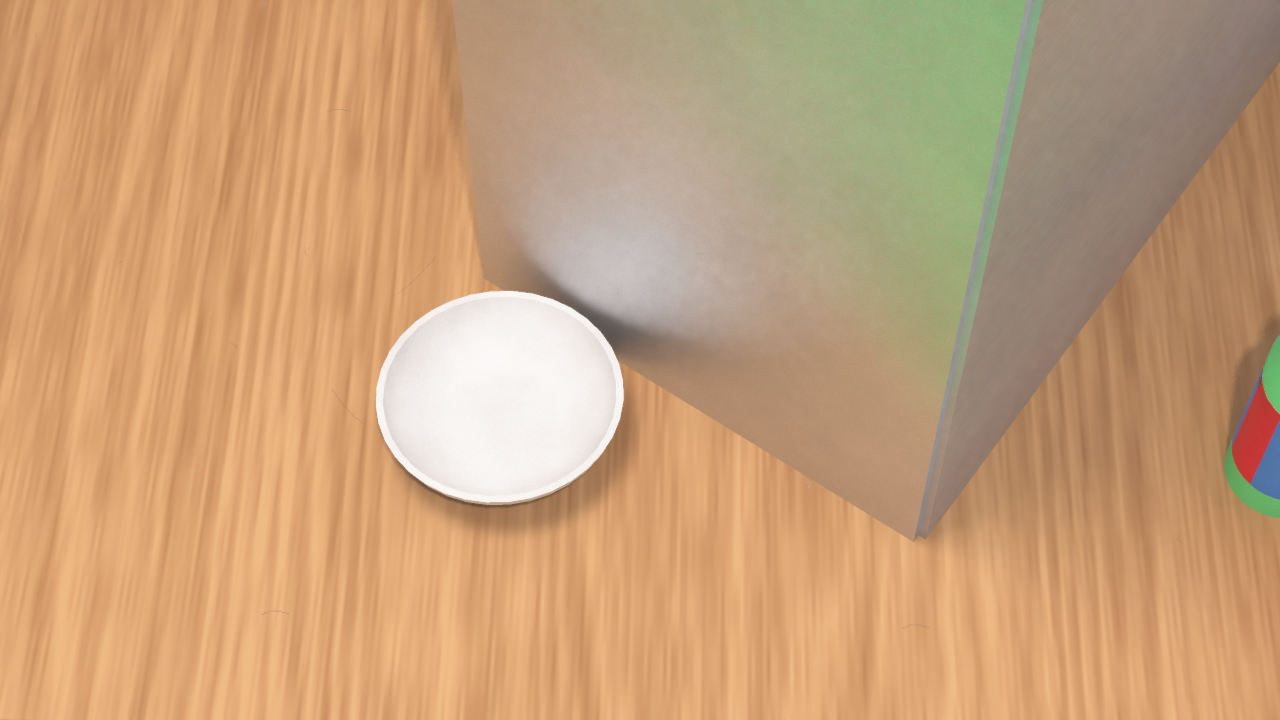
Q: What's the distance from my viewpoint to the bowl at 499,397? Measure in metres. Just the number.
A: 0.966
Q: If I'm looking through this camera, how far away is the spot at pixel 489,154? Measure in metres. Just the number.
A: 0.917
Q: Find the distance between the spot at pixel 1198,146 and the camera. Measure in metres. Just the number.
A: 0.999
